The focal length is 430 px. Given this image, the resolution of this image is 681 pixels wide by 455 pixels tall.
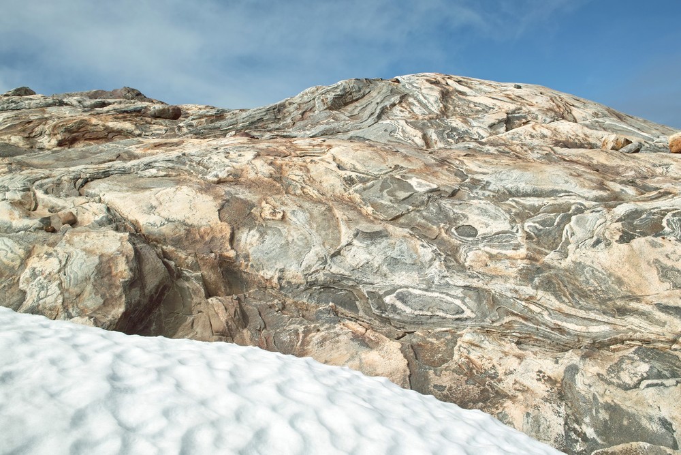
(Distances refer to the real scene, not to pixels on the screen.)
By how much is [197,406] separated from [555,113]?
10.4 metres

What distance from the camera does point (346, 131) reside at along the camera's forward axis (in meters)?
10.0

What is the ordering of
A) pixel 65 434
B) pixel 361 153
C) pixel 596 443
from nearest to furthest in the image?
pixel 65 434
pixel 596 443
pixel 361 153

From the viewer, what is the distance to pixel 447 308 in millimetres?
5766

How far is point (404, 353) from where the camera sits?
5500 millimetres

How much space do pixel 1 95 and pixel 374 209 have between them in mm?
12848

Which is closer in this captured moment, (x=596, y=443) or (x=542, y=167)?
(x=596, y=443)

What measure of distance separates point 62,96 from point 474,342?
1468 cm

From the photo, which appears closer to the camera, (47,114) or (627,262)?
(627,262)

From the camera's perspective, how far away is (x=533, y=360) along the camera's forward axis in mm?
5211

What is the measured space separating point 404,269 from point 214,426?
398 centimetres

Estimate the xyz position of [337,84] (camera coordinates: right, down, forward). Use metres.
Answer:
(-0.08, -3.75, 11.37)

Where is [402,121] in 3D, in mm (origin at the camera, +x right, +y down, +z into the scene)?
(1428, -2419, 9922)

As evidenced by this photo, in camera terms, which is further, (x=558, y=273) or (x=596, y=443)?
(x=558, y=273)

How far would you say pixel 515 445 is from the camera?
3.79 meters

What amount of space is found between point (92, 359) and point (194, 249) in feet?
10.6

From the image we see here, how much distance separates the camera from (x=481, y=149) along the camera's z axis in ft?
28.5

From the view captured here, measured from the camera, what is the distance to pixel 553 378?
502 cm

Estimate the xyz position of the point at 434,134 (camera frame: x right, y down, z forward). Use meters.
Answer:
(2.05, -2.03, 9.49)

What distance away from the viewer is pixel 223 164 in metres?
7.77

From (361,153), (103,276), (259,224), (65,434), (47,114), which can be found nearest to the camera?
(65,434)

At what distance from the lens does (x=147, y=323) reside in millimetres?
5633

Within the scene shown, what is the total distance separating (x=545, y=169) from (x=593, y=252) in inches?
77.7
